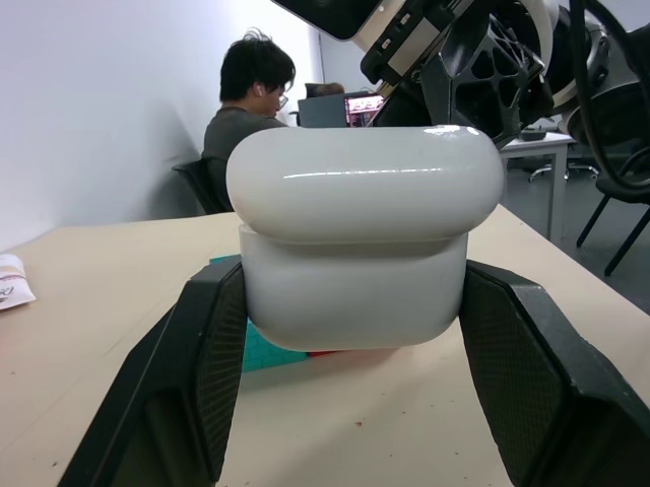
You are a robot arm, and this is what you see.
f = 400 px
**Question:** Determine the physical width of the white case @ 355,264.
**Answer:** 5.0 cm

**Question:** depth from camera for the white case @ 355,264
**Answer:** 8.4 cm

